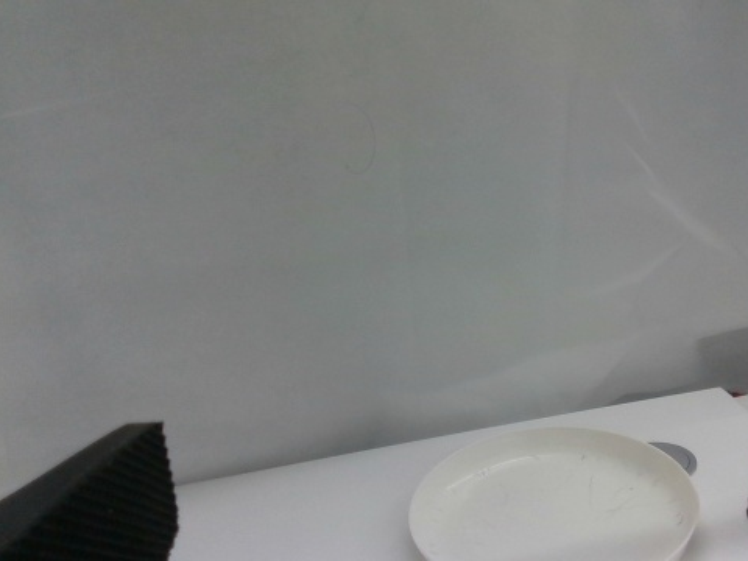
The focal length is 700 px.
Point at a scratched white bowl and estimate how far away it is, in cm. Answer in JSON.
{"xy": [549, 493], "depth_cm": 49.9}
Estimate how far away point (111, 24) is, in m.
0.51
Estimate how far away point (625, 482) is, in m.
0.50
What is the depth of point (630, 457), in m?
0.51
